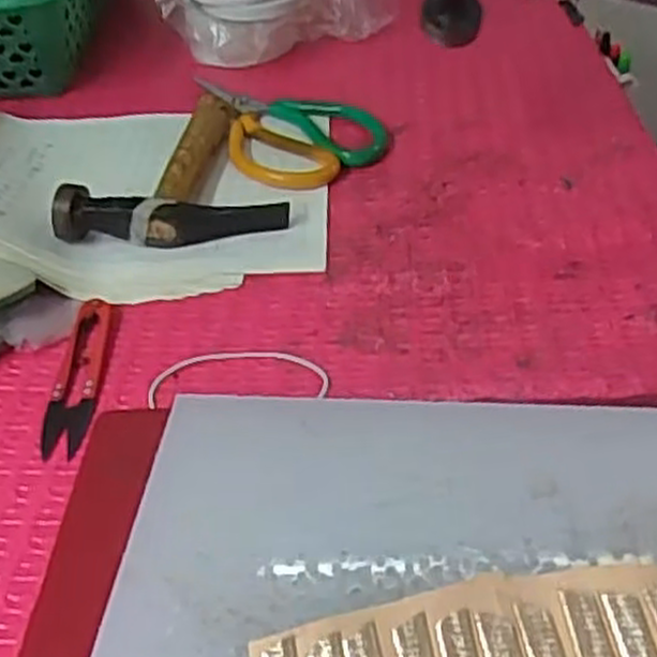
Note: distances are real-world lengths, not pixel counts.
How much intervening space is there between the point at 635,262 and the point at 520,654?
0.27 metres

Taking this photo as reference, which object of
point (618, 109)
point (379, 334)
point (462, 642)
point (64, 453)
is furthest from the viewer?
point (618, 109)

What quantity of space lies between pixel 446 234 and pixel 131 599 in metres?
0.29

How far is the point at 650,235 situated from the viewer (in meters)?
0.48

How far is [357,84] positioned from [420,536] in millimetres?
524

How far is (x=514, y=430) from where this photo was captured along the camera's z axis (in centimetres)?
33.1

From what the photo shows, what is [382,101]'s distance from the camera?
752mm

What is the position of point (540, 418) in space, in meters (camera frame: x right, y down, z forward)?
(0.081, 0.034, 0.335)

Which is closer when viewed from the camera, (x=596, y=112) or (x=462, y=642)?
(x=462, y=642)

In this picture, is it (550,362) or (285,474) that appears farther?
(550,362)

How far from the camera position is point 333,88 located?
0.74 meters

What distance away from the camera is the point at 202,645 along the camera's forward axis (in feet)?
0.89

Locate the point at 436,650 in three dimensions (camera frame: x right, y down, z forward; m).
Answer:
(0.031, 0.093, 0.254)

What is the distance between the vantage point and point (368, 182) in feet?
1.79

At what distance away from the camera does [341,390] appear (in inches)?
16.17

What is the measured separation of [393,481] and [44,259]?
0.27 m

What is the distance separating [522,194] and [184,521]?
30.2 centimetres

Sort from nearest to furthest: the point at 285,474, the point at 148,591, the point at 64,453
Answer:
the point at 148,591, the point at 285,474, the point at 64,453

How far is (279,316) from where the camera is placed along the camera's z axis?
45.4cm

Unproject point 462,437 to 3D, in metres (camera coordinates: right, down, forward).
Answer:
(0.051, 0.042, 0.332)

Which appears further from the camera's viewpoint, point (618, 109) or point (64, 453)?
point (618, 109)

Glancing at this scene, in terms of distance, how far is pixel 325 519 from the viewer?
0.31 metres
